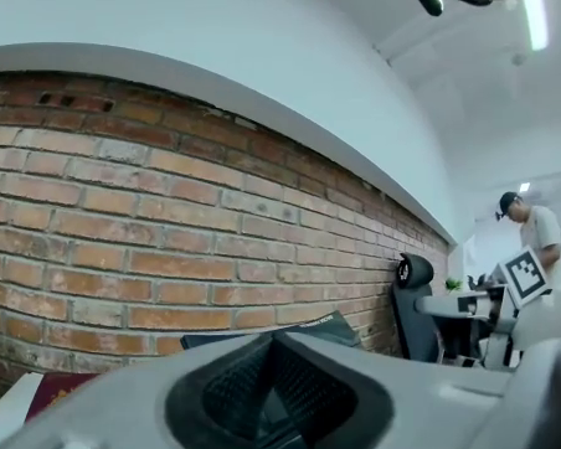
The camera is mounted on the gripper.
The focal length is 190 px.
Would the spot at pixel (122,222) be more than 8.9 inches from the camera in this shot?
yes
Estimate the camera's range to the spot at pixel (433,330).
31.2 inches
Which one is more distant from the lens: the spot at pixel (441,176) or the spot at pixel (159,325)?
the spot at pixel (441,176)
Which one is deeper in the image, the spot at pixel (291,218) or the spot at pixel (264,297)?
the spot at pixel (291,218)
Give me the depth of the spot at pixel (325,232).
24.8 inches
distance the spot at pixel (159,325) and the spot at pixel (325,232)
21.6 inches
Give me the direct distance from the spot at pixel (291,218) to the spot at pixel (122,222).
16.8 inches
